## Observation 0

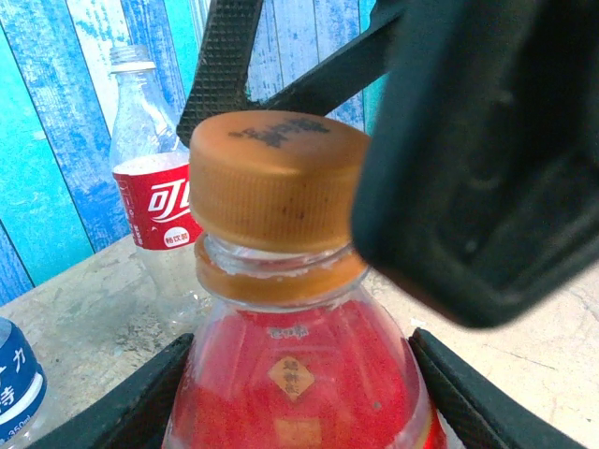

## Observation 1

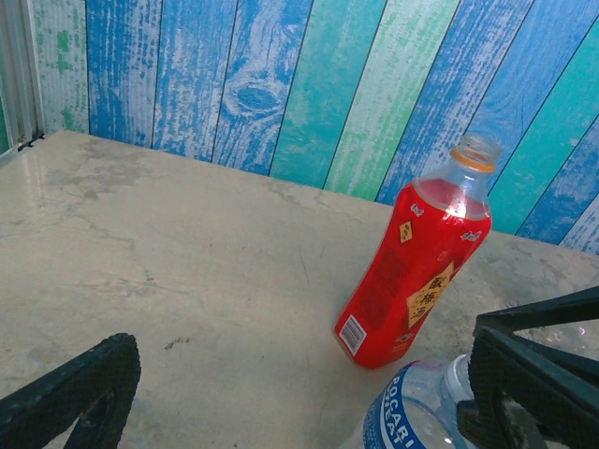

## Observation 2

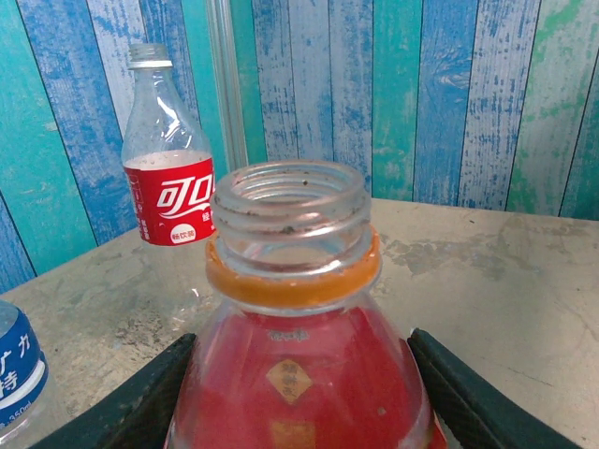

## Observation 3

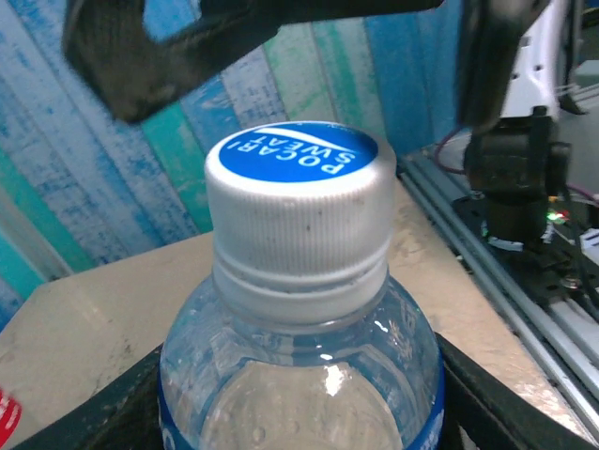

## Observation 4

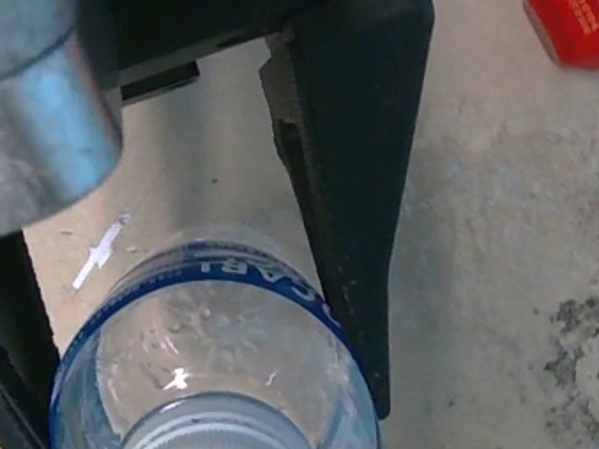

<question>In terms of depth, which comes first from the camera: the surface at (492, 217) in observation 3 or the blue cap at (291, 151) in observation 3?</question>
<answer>The blue cap at (291, 151) in observation 3</answer>
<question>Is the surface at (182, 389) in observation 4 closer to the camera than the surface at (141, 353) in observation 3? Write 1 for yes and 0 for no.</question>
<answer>1</answer>
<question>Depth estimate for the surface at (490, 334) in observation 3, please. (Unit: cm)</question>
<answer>33.7 centimeters</answer>
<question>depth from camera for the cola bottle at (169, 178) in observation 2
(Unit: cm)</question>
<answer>27.7 centimeters</answer>
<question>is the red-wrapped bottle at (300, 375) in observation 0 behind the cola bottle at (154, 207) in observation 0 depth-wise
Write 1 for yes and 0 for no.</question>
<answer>0</answer>
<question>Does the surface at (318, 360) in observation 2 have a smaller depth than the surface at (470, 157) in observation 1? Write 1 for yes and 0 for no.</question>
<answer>1</answer>
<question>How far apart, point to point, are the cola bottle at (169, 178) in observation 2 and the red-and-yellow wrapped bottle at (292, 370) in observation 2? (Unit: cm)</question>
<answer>24.6 centimeters</answer>
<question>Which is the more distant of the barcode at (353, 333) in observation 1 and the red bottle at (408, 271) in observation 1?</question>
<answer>The barcode</answer>
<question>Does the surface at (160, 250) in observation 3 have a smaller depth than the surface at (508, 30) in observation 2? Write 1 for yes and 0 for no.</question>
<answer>0</answer>
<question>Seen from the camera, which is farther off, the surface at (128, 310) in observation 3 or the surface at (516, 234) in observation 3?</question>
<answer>The surface at (128, 310) in observation 3</answer>
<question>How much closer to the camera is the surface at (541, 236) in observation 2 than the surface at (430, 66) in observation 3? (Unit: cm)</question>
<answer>11.2 centimeters</answer>
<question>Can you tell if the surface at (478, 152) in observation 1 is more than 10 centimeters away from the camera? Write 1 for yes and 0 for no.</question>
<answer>1</answer>
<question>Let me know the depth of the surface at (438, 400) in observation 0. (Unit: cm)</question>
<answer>7.7 centimeters</answer>
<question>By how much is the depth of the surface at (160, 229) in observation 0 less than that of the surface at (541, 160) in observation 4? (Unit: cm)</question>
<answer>8.1 centimeters</answer>
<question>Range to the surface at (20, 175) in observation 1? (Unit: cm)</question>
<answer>42.6 centimeters</answer>
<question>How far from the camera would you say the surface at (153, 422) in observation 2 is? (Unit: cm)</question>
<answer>6.9 centimeters</answer>
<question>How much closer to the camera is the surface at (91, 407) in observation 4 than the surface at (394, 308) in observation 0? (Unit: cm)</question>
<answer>24.4 centimeters</answer>
